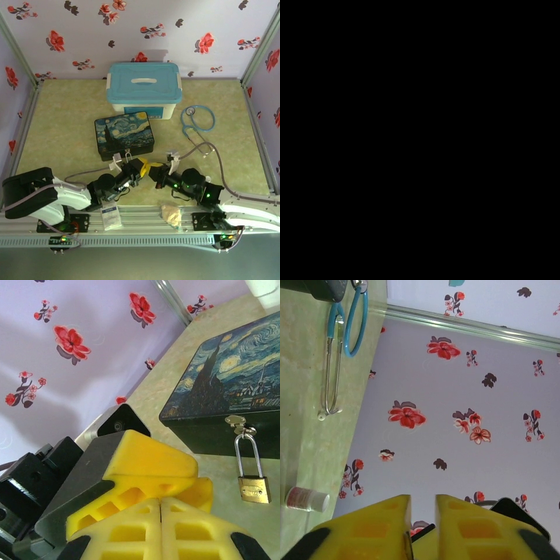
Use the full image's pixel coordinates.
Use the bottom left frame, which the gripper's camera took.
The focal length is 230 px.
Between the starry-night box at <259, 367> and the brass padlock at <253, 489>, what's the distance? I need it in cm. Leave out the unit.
13.0
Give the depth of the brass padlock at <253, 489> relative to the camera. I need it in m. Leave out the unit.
0.226
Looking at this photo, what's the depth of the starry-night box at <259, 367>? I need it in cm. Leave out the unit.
23.9
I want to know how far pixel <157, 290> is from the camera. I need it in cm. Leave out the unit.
80.2
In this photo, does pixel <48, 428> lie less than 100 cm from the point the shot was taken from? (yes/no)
Yes
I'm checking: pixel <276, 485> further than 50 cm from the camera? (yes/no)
No
